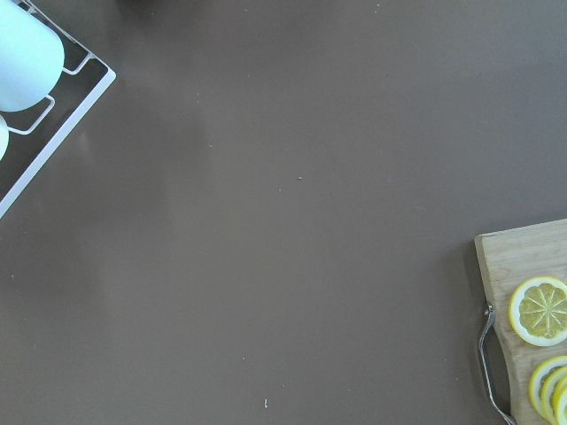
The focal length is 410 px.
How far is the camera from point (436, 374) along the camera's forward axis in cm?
37.1

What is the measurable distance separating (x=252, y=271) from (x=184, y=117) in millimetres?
162

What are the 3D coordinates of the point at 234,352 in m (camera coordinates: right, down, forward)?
(-0.046, 0.127, 0.379)

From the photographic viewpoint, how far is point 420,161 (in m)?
0.387

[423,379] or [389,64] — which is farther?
[389,64]

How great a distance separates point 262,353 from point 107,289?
15.7cm

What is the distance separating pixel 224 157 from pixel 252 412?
237 mm

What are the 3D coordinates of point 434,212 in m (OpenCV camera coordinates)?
(0.140, -0.003, 0.383)

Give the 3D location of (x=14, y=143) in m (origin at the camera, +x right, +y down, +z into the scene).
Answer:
(-0.262, -0.069, 0.400)

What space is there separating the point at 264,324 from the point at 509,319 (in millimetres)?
214

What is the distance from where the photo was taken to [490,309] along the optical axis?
0.362m

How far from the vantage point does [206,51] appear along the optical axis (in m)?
0.402

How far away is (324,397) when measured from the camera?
0.373 m

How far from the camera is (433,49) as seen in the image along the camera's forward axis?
0.395m

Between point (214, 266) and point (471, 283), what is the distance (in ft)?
0.778

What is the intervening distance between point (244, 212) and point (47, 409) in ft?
0.849

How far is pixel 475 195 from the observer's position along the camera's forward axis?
15.09 inches

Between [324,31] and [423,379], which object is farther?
[324,31]

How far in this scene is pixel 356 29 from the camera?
0.399 metres

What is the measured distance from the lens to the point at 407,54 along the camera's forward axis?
396mm
